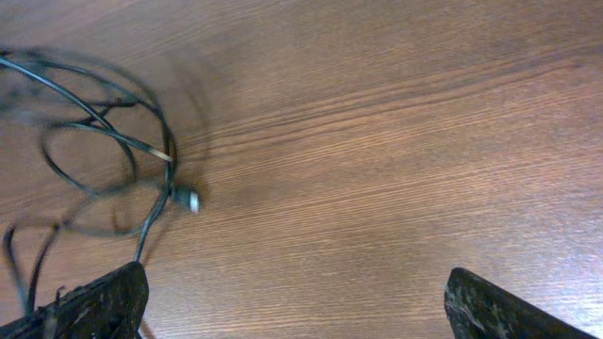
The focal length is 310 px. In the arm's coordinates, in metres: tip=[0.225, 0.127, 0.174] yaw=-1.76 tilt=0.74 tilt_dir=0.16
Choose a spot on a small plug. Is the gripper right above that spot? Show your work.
Small plug: pixel (185, 196)
Going straight down, the gripper lands at: (363, 261)
Gap right in the image ~ -0.189 m
Gap up in the image ~ 0.066 m
Image right, in the arm's axes = (cos(yaw), sin(yaw)) = (cos(-1.76), sin(-1.76)) = (-0.188, -0.982)
Image up, in the arm's axes = (-sin(yaw), cos(yaw)) = (0.982, -0.188)
Move = gap right * image right + gap up * image up = -0.189 * (-0.188, -0.982) + 0.066 * (0.982, -0.188) = (0.100, 0.173) m
Goal = tip + move = (0.225, 0.127) + (0.100, 0.173) = (0.325, 0.300) m
Distance to move = sqrt(0.100**2 + 0.173**2) = 0.200 m
Lined up (within 0.02 m)? 0.200 >= 0.02, so no
